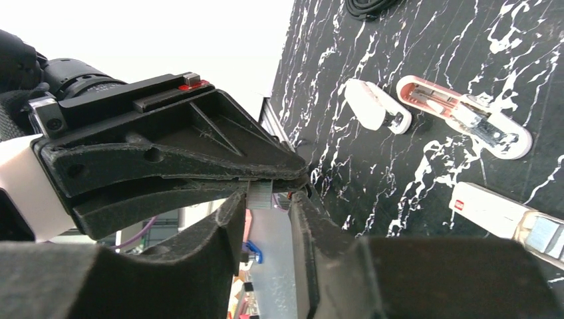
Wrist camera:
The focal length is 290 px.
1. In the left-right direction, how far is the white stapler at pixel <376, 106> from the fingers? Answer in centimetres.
Looks like 11.6 cm right.
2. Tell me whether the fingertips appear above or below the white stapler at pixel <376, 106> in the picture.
The fingertips appear below the white stapler at pixel <376, 106> in the picture.
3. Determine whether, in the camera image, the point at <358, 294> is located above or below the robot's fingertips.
In the camera image, the point at <358, 294> is below the robot's fingertips.
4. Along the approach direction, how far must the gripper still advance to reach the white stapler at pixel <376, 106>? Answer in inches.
6.9 in more.
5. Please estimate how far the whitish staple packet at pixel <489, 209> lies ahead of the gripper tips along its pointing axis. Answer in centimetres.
3.2 cm or so.
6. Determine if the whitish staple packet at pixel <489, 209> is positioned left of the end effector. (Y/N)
N.
